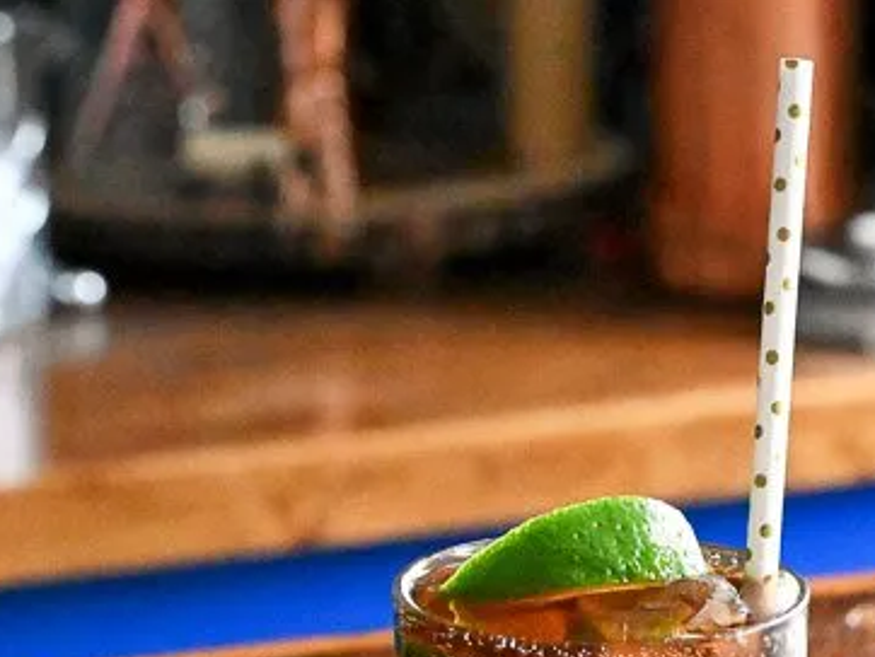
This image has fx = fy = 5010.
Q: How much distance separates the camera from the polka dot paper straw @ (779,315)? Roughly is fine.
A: 87 cm
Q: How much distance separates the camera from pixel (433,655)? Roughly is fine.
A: 87 cm
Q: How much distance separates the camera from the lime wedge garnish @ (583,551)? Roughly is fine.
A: 87 cm
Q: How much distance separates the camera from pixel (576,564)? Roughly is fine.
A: 87 cm
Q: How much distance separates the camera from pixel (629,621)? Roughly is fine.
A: 87 cm
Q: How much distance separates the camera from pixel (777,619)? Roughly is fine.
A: 87 cm
